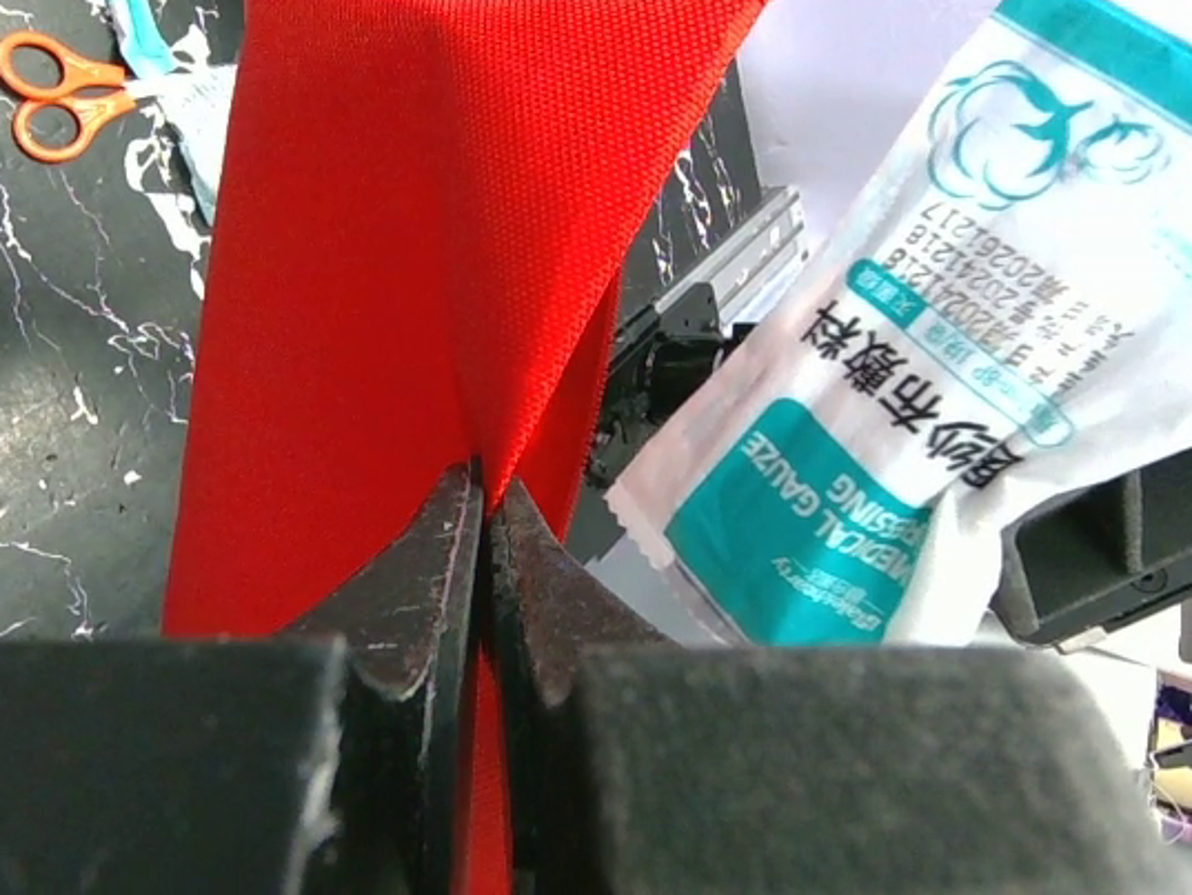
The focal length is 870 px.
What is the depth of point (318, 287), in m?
0.167
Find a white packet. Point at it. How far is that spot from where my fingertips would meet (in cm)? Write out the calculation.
Where the fingertips would meet: pixel (483, 479), depth ≈ 14.9 cm
White packet: pixel (995, 340), depth ≈ 10.4 cm
Ahead = object depth - fingertip depth = 10.4 - 14.9 = -4.5 cm
Right of the fingertips ≈ 6.2 cm
Down from the fingertips ≈ -2.2 cm
Distance = √(ahead² + right² + down²) = √((-4.5)² + 6.2² + (-2.2)²) = 8.0 cm
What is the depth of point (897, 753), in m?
0.031
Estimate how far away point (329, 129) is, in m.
0.164
